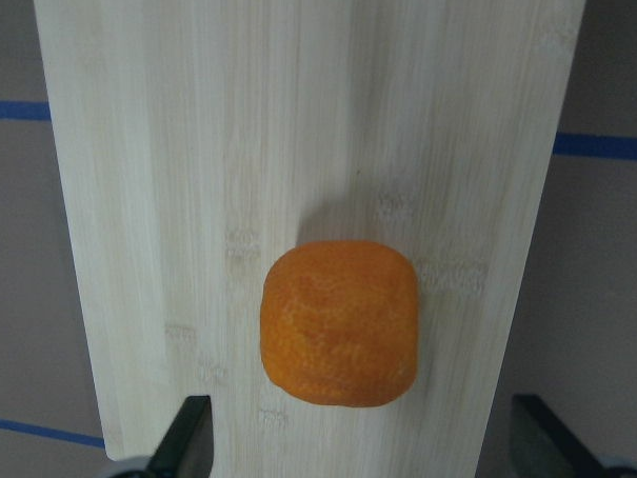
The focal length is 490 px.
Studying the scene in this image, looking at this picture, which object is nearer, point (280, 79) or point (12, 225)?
point (280, 79)

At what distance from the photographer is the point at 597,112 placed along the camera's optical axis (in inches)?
7.92

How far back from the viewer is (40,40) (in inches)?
8.87

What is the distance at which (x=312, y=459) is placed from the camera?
29.6cm

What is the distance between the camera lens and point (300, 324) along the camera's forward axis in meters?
0.190

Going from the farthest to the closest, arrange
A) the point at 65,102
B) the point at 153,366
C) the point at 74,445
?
the point at 74,445 > the point at 153,366 > the point at 65,102

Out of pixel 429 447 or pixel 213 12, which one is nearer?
pixel 213 12

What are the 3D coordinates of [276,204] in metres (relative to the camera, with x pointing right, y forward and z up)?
(-0.020, 0.233, 0.016)

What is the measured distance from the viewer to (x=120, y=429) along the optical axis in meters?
0.316

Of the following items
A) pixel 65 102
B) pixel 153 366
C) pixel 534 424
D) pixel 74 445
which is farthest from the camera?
pixel 74 445

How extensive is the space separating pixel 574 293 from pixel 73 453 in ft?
1.153

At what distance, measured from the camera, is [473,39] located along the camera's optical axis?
191 mm

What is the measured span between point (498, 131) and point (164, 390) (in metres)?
0.235

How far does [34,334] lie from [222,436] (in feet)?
0.454

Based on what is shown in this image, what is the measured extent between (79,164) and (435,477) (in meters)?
0.264

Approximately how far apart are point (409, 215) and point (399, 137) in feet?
0.118

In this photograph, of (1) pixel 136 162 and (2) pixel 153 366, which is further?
(2) pixel 153 366

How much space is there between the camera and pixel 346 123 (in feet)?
0.696

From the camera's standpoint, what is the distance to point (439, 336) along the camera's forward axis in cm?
24.6

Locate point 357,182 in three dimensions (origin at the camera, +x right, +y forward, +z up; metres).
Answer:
(0.018, 0.222, 0.026)

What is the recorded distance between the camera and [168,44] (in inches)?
8.43

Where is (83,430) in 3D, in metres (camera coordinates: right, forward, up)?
(-0.165, 0.341, -0.135)

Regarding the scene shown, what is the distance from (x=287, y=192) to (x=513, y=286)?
0.115 m
